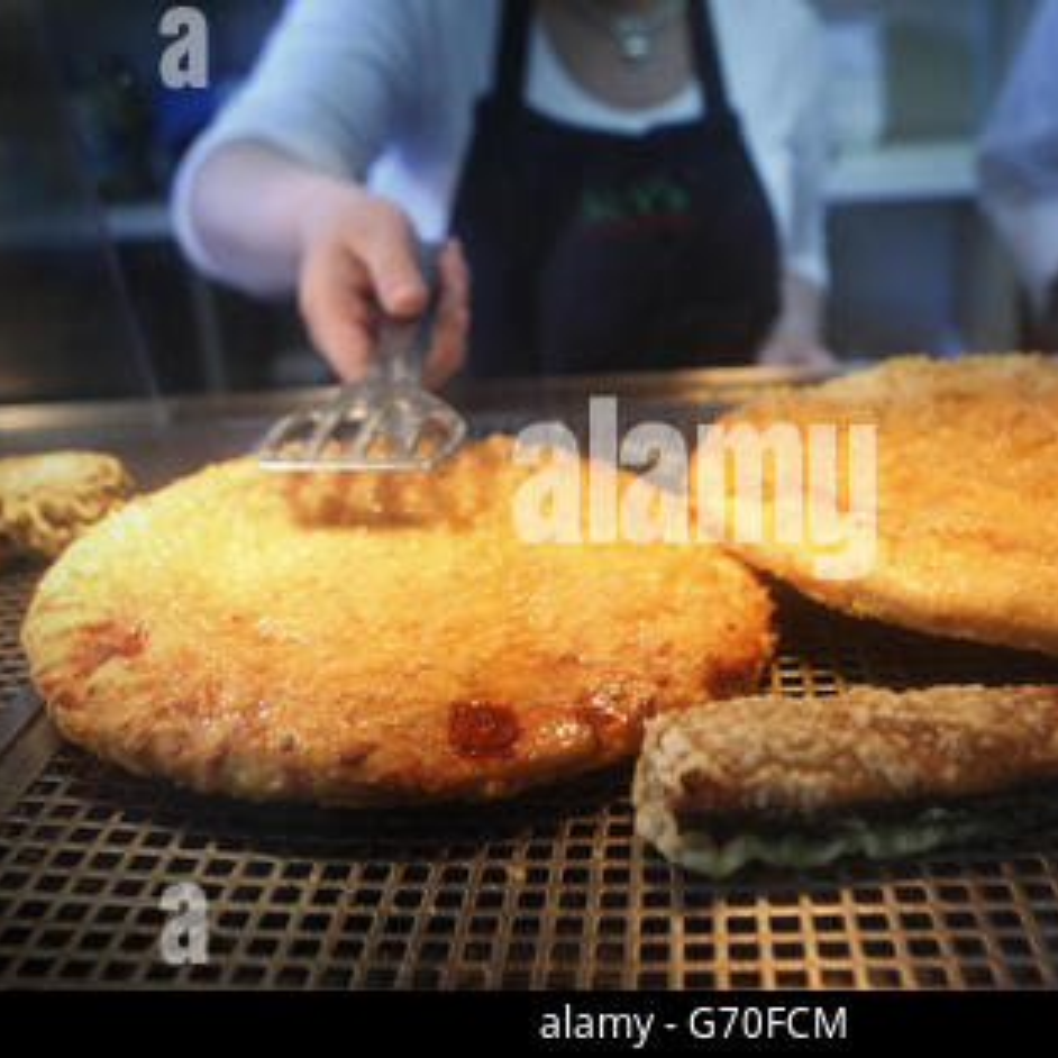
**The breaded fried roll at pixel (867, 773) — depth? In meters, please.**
The breaded fried roll at pixel (867, 773) sits about 0.35 meters away.

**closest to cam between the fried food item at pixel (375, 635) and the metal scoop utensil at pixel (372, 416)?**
The fried food item, I think.

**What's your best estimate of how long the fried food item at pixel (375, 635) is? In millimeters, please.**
Maybe 250 millimeters.

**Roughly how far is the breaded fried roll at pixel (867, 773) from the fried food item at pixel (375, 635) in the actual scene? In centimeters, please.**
Estimated: 17 centimeters.

